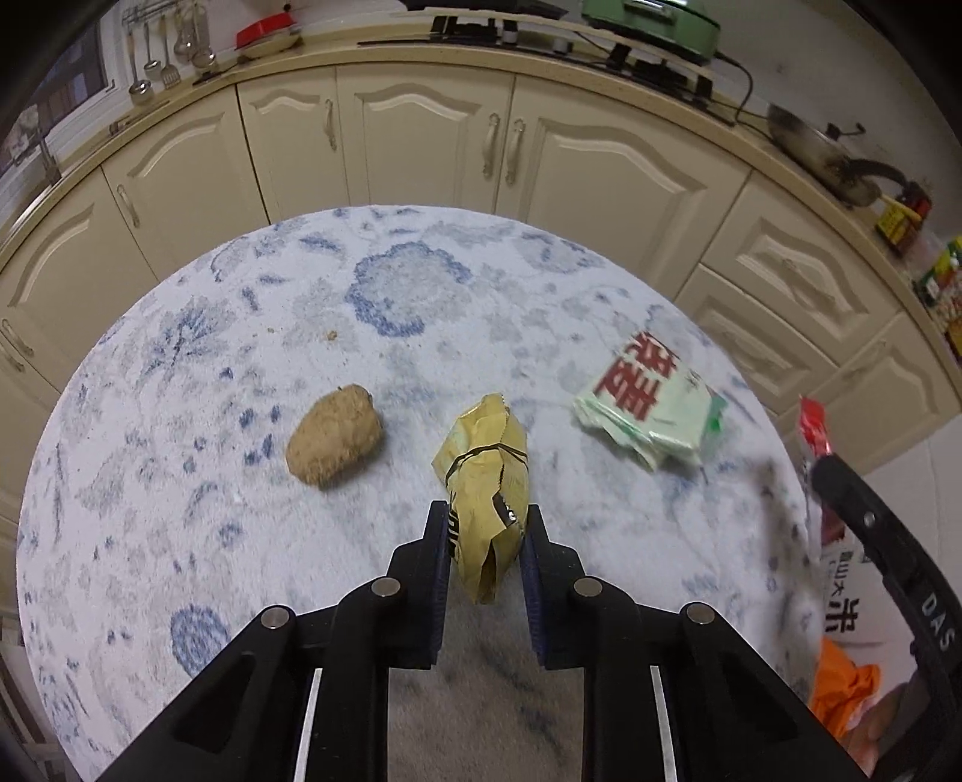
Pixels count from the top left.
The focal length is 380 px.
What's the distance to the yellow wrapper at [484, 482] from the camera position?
11.4 centimetres

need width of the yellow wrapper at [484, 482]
2.6 centimetres

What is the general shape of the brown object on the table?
An irregular, lumpy oval

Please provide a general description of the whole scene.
The photo shows a kitchen with cream-coloured cabinets and a counter holding cookware and other items. In the foreground, a black gripper holds a crumpled yellow wrapper over a table with a blue, grey and white floral pattern. A brown, lumpy object and a pale green package with red characters also rest on the table.

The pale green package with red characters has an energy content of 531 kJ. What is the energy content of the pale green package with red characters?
531 kJ

